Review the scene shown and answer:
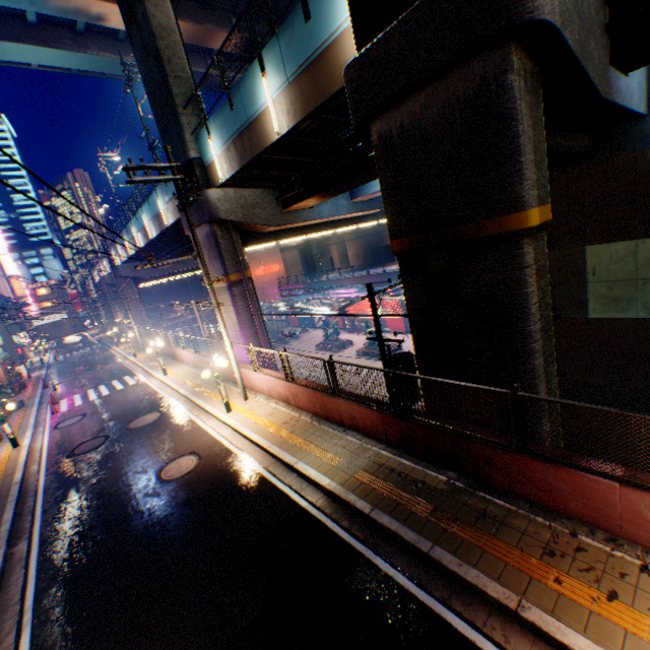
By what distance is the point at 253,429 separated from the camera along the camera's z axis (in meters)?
11.1

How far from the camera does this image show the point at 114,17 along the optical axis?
2161cm

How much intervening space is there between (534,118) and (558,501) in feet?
22.7

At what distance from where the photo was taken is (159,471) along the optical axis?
1031 centimetres

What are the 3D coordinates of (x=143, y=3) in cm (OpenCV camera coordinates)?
(-798, -1416, 1431)

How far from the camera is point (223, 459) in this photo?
10.1 meters

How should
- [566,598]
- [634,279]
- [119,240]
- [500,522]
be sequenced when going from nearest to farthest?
[566,598] → [500,522] → [634,279] → [119,240]

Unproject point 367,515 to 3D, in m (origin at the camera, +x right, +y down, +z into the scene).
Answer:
(0.86, 3.87, 6.61)

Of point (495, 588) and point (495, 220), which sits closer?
point (495, 588)

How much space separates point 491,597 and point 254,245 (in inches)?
693

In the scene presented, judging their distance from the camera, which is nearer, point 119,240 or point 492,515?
point 492,515

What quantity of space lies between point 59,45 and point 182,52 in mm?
16203

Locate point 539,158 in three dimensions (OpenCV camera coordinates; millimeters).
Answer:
(4182, -3233, 6328)

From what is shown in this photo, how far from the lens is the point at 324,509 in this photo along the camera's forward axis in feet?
23.7

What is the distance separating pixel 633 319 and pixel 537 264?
968 centimetres

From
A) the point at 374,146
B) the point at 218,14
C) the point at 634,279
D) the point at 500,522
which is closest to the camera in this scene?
the point at 500,522

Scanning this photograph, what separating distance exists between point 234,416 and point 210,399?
287 cm

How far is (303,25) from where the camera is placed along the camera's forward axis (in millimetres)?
9094

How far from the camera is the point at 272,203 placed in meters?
17.7

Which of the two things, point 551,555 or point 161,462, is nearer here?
point 551,555

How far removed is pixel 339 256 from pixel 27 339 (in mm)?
54025

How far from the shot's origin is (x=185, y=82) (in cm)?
1544

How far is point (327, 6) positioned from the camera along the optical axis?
834 centimetres
